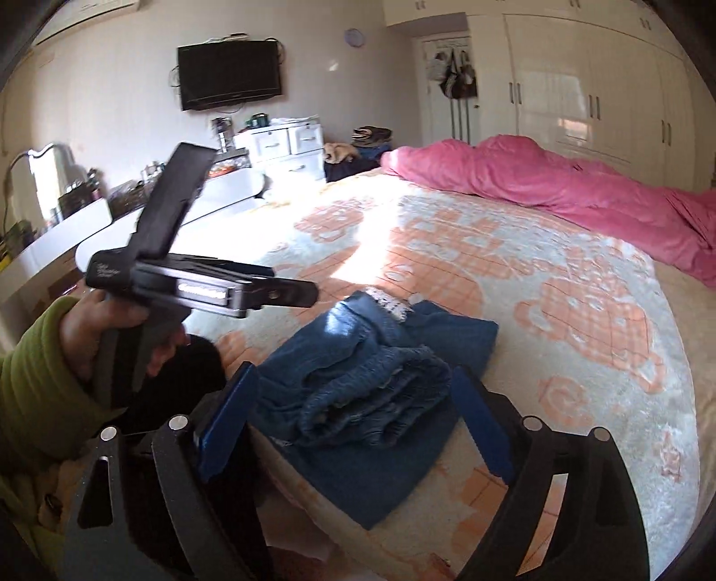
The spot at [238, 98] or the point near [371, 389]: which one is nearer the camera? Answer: The point near [371, 389].
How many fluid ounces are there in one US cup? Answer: Eight fluid ounces
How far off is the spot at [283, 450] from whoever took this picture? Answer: ~8.2 in.
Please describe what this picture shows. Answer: The picture shows a bedroom in which a person in a green sleeve holds a black gripper device beside a bed with a bundle of blue denim lying on it.
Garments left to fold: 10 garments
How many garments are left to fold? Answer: 10 garments
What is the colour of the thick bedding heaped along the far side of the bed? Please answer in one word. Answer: Pink
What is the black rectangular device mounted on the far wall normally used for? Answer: It is normally used for watching programmes and other video content.
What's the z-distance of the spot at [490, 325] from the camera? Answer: ~10.7 in.
